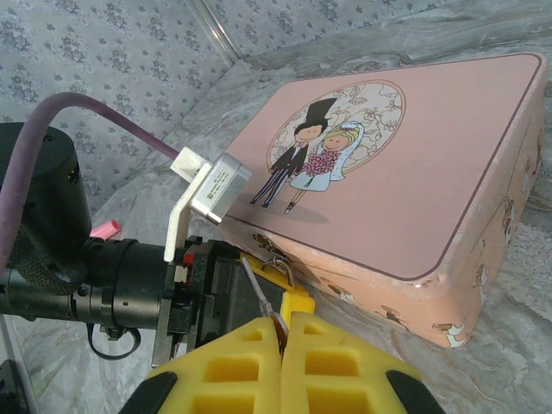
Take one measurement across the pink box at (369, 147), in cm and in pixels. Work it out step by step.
True span ≈ 24.5 cm
Edge pixels: (268, 103), (520, 213)
Span in the image = √((520 − 268)² + (213 − 103)²) = 275 px
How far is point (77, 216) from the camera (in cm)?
18.5
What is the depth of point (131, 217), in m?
0.562
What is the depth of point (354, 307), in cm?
25.5
